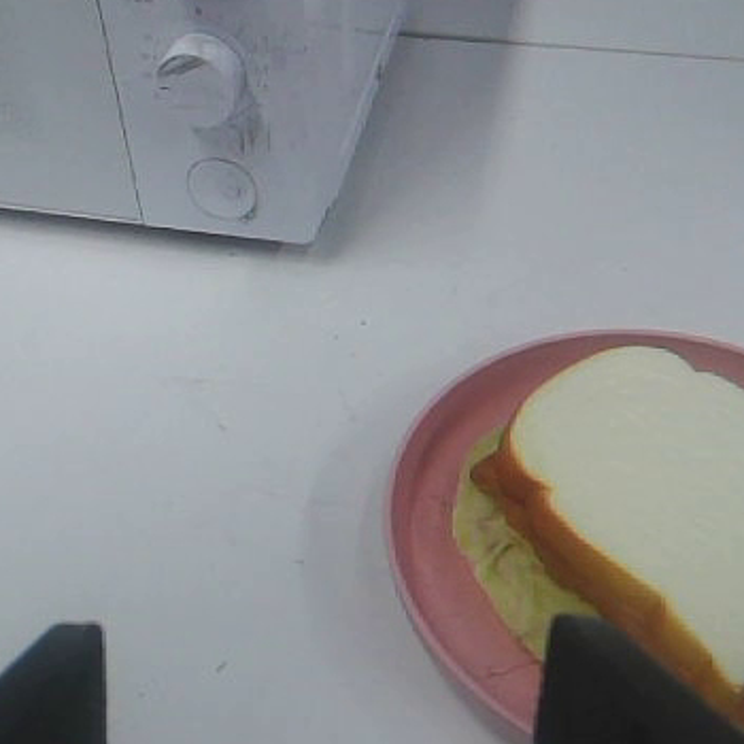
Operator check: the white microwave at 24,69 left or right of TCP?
left
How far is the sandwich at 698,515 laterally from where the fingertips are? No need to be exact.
right: 14 cm
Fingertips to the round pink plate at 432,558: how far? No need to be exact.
approximately 30 cm
